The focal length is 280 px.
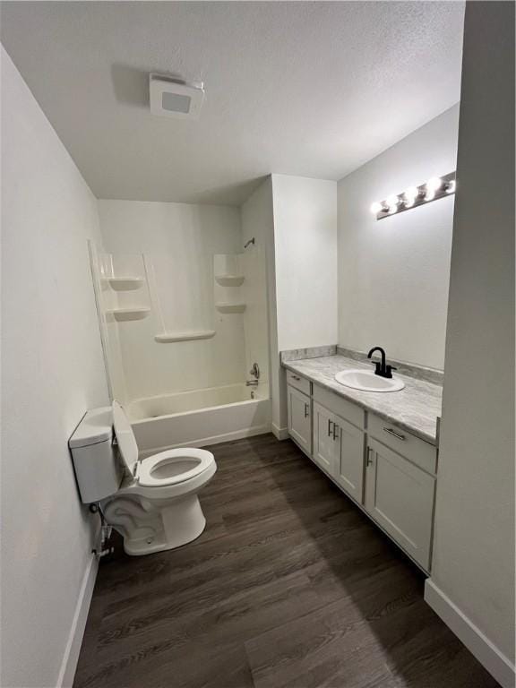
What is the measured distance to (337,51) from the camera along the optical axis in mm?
1163

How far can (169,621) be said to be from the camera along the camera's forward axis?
125 cm

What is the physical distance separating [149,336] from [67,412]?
6.01 feet

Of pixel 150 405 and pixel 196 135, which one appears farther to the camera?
pixel 150 405

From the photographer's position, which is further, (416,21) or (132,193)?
(132,193)

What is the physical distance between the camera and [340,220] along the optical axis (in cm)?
256

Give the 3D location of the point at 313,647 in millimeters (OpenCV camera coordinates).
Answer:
(224, 1232, 1136)

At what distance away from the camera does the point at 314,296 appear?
263cm

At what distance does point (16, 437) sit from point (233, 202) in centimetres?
290

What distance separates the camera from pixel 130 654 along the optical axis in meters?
1.14

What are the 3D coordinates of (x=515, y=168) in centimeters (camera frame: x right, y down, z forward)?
(76, -51, 82)

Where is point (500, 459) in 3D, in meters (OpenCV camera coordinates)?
(0.81, 0.39, 0.94)

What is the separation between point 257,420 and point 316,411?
90 cm

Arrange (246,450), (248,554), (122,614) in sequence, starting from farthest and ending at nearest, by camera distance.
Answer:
1. (246,450)
2. (248,554)
3. (122,614)

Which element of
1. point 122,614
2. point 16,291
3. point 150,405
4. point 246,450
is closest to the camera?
point 16,291

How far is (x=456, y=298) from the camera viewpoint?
104 centimetres

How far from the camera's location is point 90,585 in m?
1.39

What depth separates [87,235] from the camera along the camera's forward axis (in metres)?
2.15

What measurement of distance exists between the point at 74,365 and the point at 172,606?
1.28m

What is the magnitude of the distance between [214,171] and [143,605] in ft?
9.13

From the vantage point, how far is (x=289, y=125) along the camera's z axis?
1.66 m

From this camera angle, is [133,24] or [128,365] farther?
[128,365]

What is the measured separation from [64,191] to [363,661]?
2.73 metres
